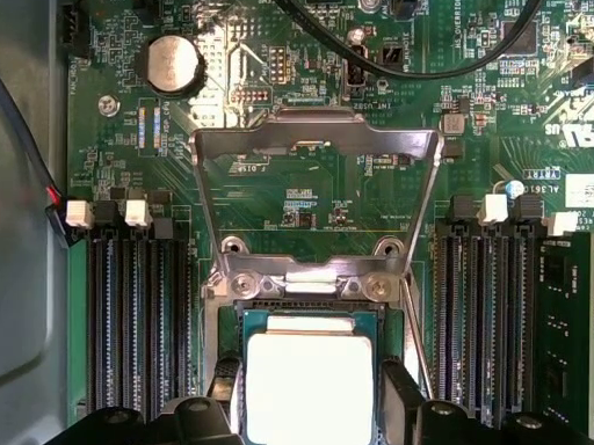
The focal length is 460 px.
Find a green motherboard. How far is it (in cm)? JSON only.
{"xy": [248, 86], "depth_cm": 16.6}
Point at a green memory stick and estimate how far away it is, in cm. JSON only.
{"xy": [564, 329], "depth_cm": 13.8}
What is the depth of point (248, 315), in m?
0.160
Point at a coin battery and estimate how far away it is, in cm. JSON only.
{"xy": [173, 65], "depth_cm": 16.3}
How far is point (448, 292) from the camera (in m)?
0.159
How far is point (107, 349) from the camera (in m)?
0.168
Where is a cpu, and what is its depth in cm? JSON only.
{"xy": [310, 394], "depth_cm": 15.2}
